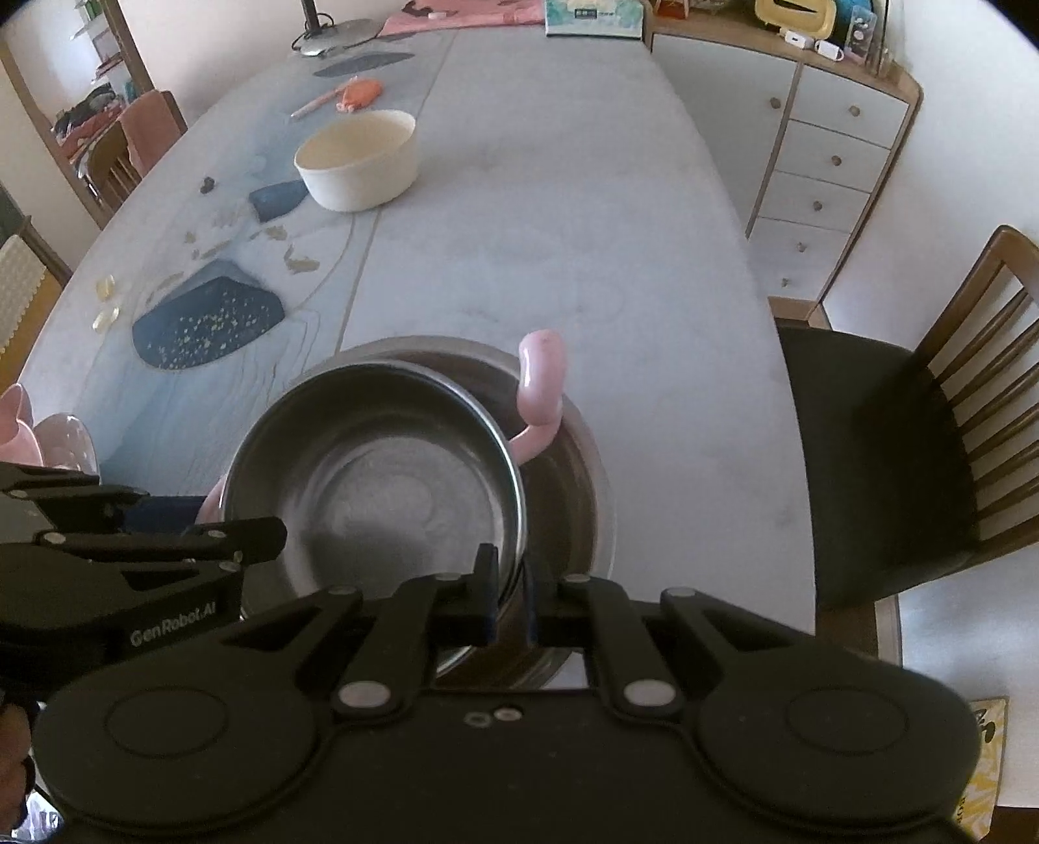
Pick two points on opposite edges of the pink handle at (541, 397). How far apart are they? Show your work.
Physical size ≈ 1.6 cm
Edges: (516, 395), (562, 400)
Size in pixels = √((562 - 516)² + (400 - 395)²) = 46 px
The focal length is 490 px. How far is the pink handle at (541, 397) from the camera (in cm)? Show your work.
Distance from the camera = focal length · physical size / size in pixels = 490 · 1.6 / 46 = 17.0 cm
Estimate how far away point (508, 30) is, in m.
0.642
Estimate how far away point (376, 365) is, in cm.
17.0
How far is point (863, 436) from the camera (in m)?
0.592
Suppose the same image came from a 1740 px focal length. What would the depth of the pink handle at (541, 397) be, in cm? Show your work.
Distance from the camera = focal length · physical size / size in pixels = 1740 · 1.6 / 46 = 60.5 cm
